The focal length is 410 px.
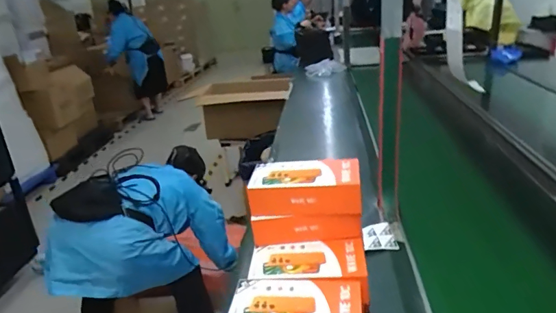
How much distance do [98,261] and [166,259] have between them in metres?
0.224

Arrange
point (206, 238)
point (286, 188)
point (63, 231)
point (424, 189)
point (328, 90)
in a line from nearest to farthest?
point (286, 188)
point (63, 231)
point (206, 238)
point (424, 189)
point (328, 90)

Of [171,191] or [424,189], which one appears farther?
[424,189]

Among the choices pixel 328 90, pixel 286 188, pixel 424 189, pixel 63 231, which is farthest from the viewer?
pixel 328 90

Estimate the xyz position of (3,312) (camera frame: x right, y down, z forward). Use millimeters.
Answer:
(-1236, 703, 1818)

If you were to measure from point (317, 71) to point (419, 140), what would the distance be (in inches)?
39.54

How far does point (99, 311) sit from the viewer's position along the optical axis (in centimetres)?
169.5

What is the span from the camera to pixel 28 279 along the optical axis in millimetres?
2060

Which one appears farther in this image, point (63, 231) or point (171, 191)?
point (171, 191)

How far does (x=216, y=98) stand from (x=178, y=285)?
124.2 cm

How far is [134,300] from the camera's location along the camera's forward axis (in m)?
1.718

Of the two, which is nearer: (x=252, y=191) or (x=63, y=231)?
(x=252, y=191)

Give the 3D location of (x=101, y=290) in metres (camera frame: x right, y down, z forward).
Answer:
(-0.524, 0.398, 1.213)

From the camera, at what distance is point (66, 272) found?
1201mm

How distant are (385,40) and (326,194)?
44.9 cm

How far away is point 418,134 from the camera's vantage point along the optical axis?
2.054 m

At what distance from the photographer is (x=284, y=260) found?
68.8 centimetres

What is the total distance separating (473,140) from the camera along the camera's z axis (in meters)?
1.903

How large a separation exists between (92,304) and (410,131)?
1649mm

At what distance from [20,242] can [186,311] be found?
2.841 ft

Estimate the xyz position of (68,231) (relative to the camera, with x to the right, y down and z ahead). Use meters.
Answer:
(-0.625, 0.223, 1.211)

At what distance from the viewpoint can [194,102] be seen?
8.597ft

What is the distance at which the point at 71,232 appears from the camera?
3.966ft
